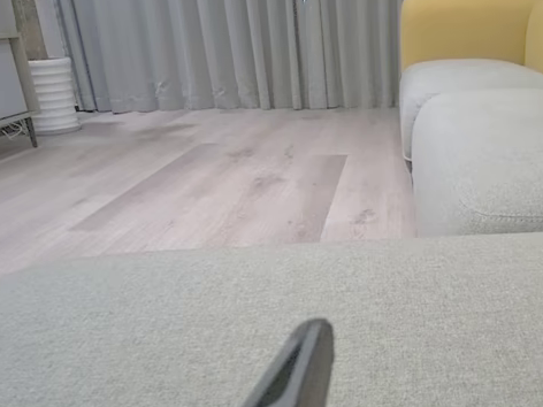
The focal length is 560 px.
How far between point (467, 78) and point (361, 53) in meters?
1.786

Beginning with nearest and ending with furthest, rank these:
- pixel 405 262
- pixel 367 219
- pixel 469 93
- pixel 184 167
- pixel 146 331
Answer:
pixel 146 331, pixel 405 262, pixel 469 93, pixel 367 219, pixel 184 167

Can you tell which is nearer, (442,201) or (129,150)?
(442,201)

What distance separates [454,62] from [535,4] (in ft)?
1.601

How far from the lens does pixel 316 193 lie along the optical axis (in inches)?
77.17

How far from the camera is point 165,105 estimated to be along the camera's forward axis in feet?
12.960

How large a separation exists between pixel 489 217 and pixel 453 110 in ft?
2.137

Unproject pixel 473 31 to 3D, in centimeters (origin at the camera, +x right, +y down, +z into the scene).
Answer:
(93.1, -82.1, 262.8)

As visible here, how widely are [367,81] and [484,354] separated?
350.3 cm

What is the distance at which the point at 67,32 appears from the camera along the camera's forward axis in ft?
12.877

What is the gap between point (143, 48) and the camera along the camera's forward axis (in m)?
3.866

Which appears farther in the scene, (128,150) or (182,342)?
(128,150)

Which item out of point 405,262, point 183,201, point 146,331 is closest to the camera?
point 146,331

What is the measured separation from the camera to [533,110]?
42.01 inches

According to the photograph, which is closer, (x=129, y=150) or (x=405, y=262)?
(x=405, y=262)

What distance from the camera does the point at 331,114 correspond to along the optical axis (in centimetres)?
348.8

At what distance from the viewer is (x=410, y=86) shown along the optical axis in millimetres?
2074

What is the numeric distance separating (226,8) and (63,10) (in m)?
0.931

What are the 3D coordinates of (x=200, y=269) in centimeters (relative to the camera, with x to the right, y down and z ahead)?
(-5.2, 5.2, 46.6)

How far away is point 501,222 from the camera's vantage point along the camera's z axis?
0.635 m

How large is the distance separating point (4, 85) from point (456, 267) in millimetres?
2763

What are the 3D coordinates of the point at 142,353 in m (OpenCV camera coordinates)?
(-0.072, 0.086, 0.344)

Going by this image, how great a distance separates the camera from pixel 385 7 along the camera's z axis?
3504 millimetres
